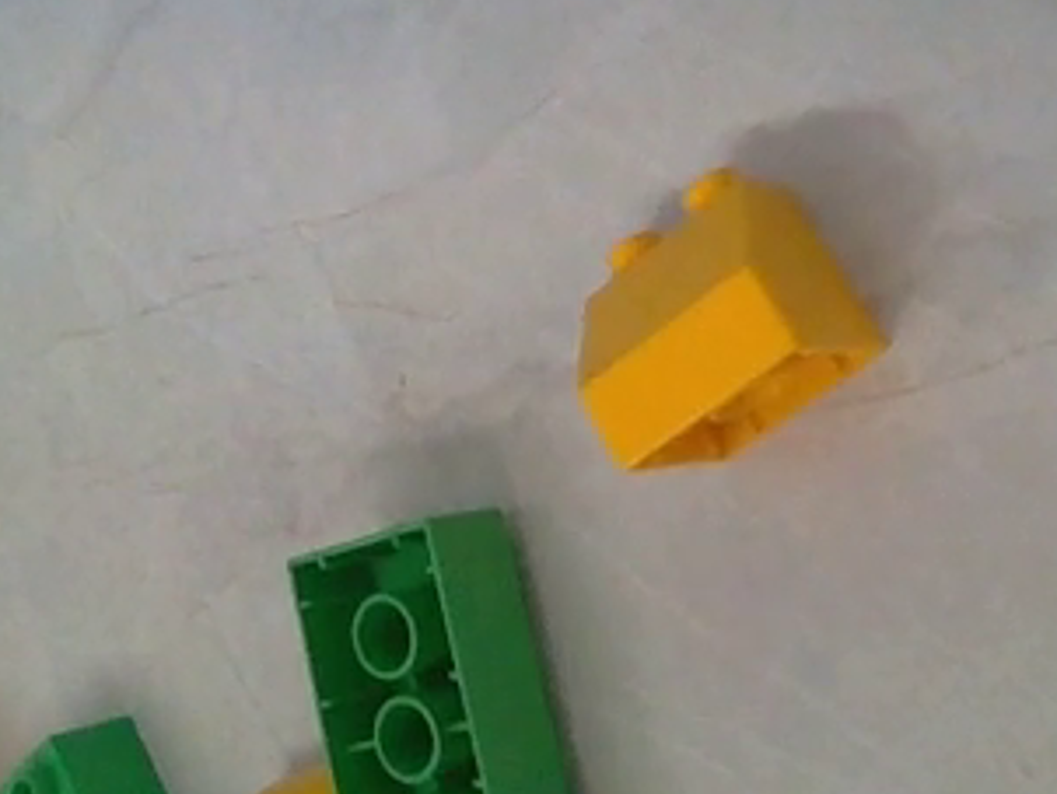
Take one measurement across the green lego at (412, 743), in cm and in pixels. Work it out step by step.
Actual size ≈ 3.7 cm
Edges: (331, 761), (554, 714)
Size in pixels = √((554 − 331)² + (761 − 714)²) = 228 px
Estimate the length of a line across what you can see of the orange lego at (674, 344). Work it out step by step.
Actual size ≈ 4.1 cm
Edges: (587, 403), (823, 246)
Size in pixels = √((823 − 587)² + (403 − 246)²) = 283 px
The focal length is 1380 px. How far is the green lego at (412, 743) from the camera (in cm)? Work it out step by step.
Distance from the camera = focal length × actual size / size in pixels = 1380 × 3.7 / 228 = 22.4 cm
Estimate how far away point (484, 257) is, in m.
0.236
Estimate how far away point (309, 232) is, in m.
0.258
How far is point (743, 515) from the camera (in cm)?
20.7
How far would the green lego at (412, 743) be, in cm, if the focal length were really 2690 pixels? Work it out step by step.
Distance from the camera = focal length × actual size / size in pixels = 2690 × 3.7 / 228 = 43.7 cm
